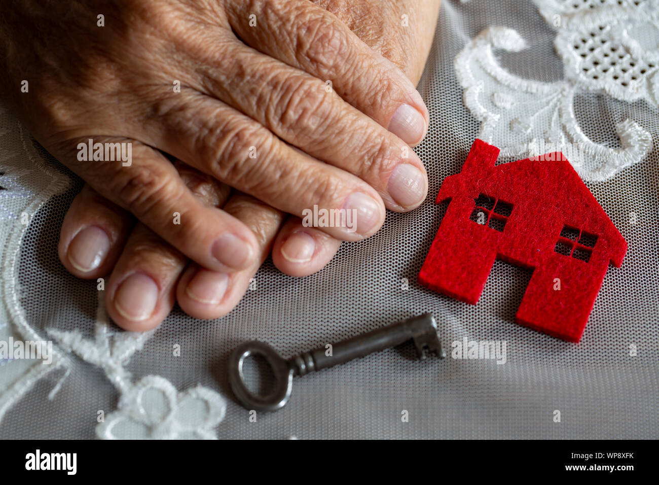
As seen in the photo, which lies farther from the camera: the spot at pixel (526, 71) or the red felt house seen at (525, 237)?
spot at pixel (526, 71)

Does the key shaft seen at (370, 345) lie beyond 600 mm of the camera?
no

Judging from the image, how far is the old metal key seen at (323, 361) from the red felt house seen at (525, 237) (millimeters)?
80

